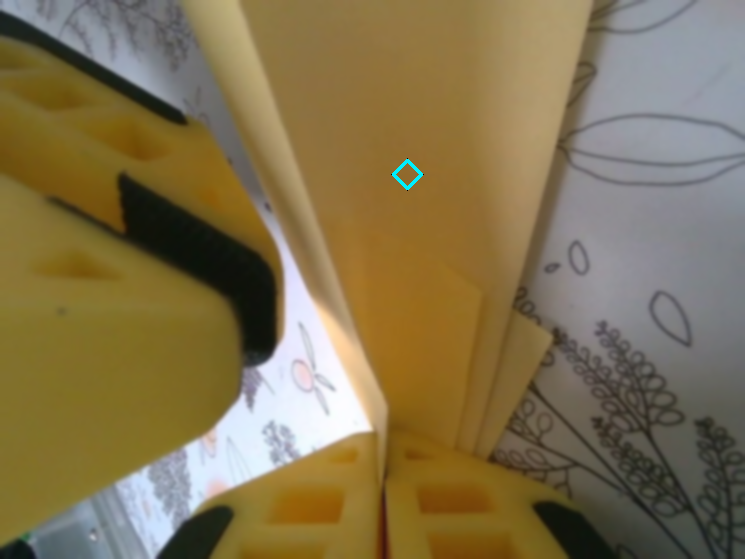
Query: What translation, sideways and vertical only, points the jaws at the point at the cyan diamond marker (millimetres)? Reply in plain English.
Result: Roughly 4 mm to the right and 56 mm up.
